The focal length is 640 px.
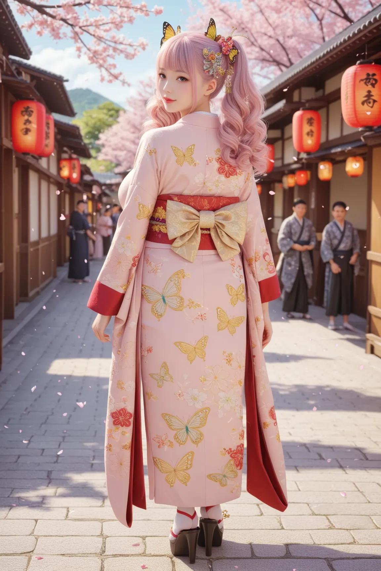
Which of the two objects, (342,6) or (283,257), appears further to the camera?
(342,6)

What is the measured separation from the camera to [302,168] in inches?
535

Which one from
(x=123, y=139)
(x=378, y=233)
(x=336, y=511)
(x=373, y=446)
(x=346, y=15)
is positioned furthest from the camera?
(x=123, y=139)

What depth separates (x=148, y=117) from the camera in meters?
3.28

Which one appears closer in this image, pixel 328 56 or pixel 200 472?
pixel 200 472

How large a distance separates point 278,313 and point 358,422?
6409mm

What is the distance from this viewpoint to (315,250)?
12961 millimetres

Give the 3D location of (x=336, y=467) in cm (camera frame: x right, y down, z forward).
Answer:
(98, 122, 430)

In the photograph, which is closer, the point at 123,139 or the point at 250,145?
the point at 250,145

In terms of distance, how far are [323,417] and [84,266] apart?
38.7ft

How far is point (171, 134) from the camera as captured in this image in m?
2.94

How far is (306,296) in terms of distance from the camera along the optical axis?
35.7 ft

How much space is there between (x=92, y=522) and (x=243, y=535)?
2.59ft

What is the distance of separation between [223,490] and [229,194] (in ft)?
4.63

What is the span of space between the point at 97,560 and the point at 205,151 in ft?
6.39

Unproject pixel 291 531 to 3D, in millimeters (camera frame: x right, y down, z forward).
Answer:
(522, 1267, 3314)

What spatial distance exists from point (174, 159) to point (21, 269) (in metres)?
10.0

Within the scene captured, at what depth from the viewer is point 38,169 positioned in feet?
44.5

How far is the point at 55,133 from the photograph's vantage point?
703 inches

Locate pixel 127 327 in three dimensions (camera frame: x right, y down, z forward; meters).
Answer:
(-0.29, 0.19, 2.97)

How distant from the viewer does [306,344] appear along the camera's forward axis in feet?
28.8

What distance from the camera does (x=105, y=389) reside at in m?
6.40

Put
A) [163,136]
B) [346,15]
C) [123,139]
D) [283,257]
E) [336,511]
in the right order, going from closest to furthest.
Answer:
[163,136]
[336,511]
[283,257]
[346,15]
[123,139]
